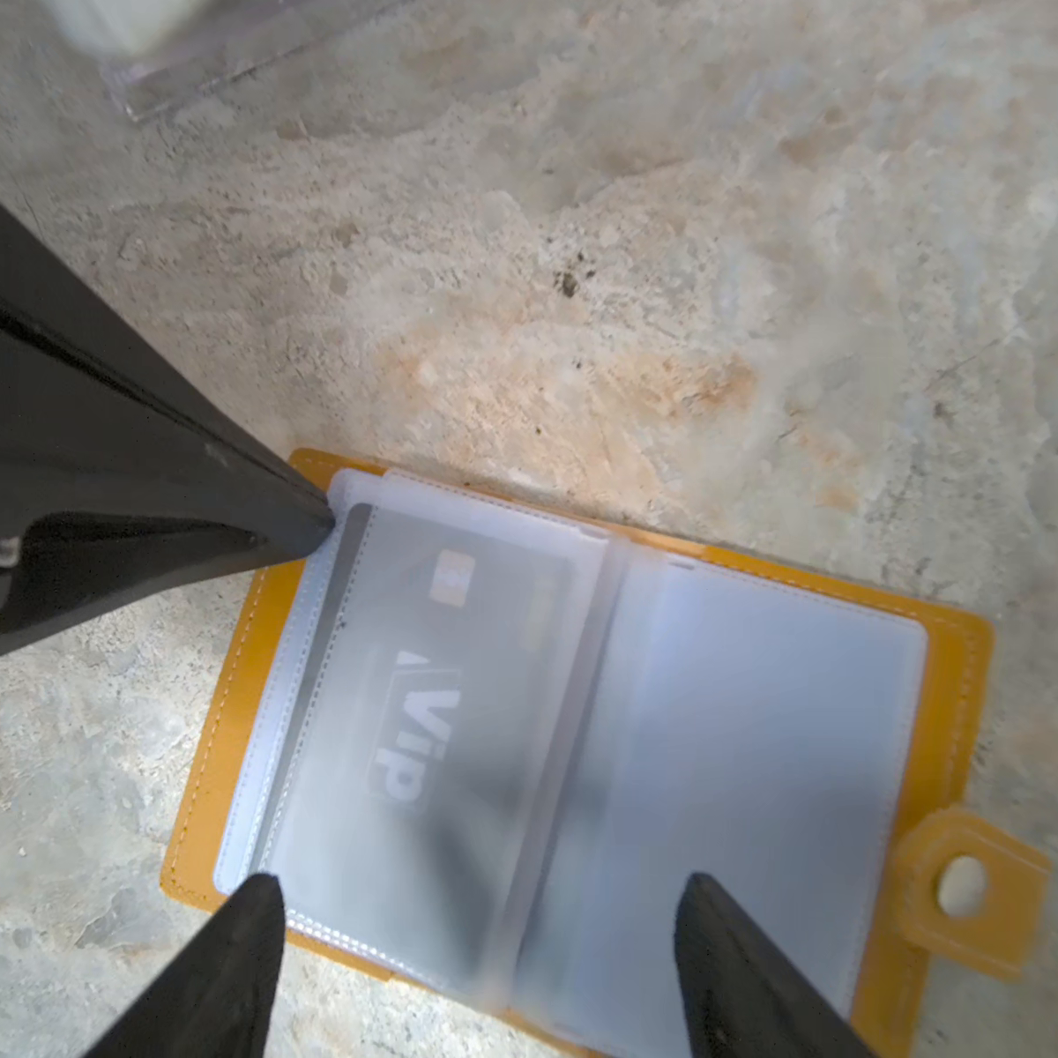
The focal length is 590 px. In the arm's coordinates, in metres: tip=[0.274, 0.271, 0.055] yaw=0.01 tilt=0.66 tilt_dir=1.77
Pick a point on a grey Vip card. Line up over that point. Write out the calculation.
Grey Vip card: at (419, 733)
Spot straight below the gripper: (484, 854)
Gap right in the image ≈ -0.014 m
Gap up in the image ≈ 0.023 m
Image right, in the arm's axes = (cos(yaw), sin(yaw)) = (cos(0.01), sin(0.01)) = (1.000, 0.010)
Image up, in the arm's axes = (-sin(yaw), cos(yaw)) = (-0.010, 1.000)
Move = gap right * image right + gap up * image up = -0.014 * (1.000, 0.010) + 0.023 * (-0.010, 1.000) = (-0.014, 0.023) m
Target = tip + move = (0.274, 0.271) + (-0.014, 0.023) = (0.260, 0.294) m
Distance to move = sqrt((-0.014)^2 + 0.023^2) = 0.027 m
Lined up to begin with (within 0.02 m)? 0.027 >= 0.02, so no
